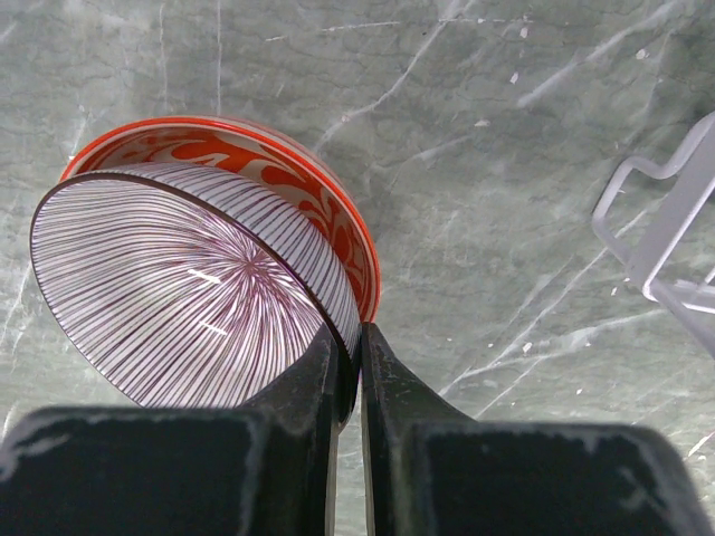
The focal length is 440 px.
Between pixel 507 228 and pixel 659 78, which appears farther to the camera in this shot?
pixel 507 228

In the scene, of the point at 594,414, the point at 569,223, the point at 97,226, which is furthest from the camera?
the point at 594,414

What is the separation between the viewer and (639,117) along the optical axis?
0.174 meters

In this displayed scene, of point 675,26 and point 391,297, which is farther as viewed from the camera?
point 391,297

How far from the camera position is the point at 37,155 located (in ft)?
0.658

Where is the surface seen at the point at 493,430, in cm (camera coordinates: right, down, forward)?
(1.1, 1.2, 3.4)

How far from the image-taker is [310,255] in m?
0.121

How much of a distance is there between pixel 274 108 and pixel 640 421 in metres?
0.275

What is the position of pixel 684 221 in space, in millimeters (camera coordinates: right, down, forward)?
(103, -15, 136)

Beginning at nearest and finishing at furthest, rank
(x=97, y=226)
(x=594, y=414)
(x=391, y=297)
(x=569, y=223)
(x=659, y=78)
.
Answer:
(x=97, y=226) < (x=659, y=78) < (x=569, y=223) < (x=391, y=297) < (x=594, y=414)

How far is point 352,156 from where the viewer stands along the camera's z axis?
0.627 feet

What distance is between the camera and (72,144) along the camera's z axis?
7.74 inches

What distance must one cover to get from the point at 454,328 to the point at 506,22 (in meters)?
0.145

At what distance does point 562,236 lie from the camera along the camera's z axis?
204mm

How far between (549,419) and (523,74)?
20.3 cm

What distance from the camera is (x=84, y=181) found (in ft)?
0.405

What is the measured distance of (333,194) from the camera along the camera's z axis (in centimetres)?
14.2

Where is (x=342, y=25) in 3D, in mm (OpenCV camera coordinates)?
(-5, -93, 165)

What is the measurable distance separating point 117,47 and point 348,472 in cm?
28.5

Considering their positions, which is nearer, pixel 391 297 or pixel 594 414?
pixel 391 297

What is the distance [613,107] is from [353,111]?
104 millimetres

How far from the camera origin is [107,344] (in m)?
0.165

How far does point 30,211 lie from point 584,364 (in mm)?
304
